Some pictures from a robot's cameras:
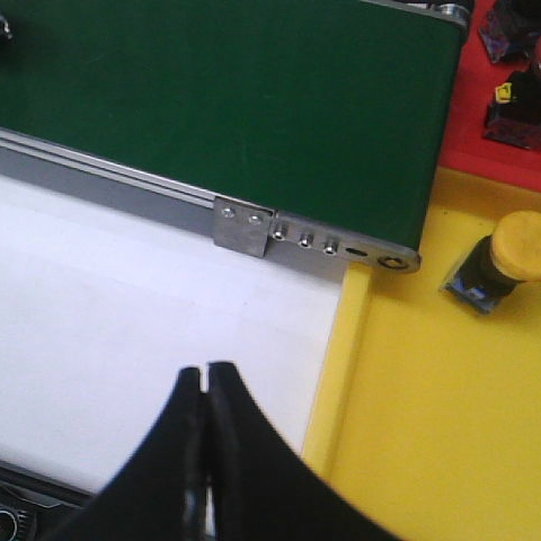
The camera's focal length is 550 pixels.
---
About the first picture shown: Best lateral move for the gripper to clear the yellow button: left.
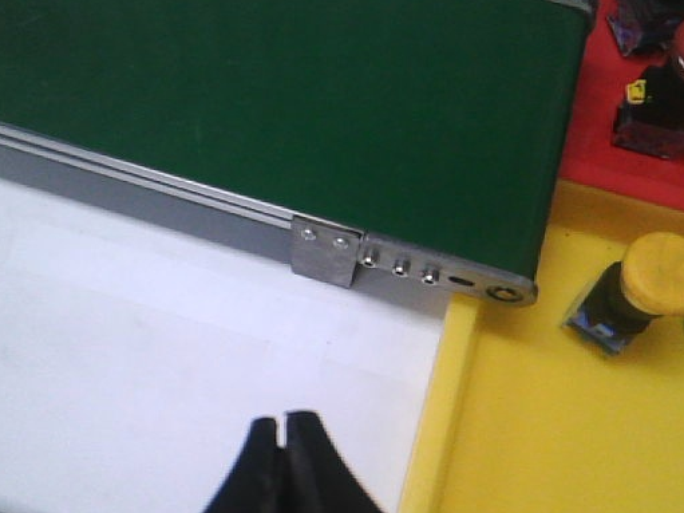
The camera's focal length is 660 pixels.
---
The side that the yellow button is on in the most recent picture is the right.
